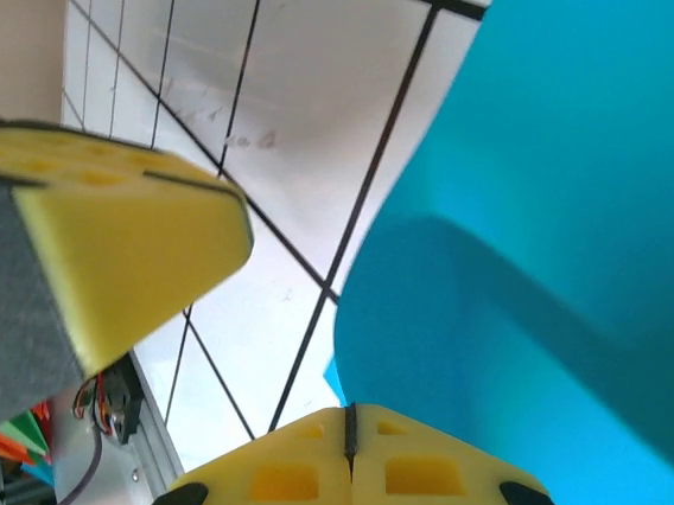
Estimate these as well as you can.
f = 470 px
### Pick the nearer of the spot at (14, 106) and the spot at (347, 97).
Of the spot at (14, 106) and the spot at (347, 97), the shallower in depth is the spot at (347, 97).

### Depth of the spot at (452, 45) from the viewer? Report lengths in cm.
The distance between the camera and the spot at (452, 45) comes out to 12.6 centimetres.

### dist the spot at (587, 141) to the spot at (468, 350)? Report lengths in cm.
distance from the spot at (587, 141) to the spot at (468, 350) is roughly 6.0 centimetres

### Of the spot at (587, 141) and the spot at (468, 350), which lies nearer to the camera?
Measured from the camera, the closer of the spot at (587, 141) and the spot at (468, 350) is the spot at (587, 141).

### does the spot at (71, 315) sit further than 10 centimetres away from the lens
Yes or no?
No.

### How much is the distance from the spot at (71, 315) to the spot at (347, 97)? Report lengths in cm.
Going straight from the spot at (71, 315) to the spot at (347, 97) covers 11.3 centimetres.

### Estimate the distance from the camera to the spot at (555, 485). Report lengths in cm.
The distance between the lens and the spot at (555, 485) is 11.0 centimetres.

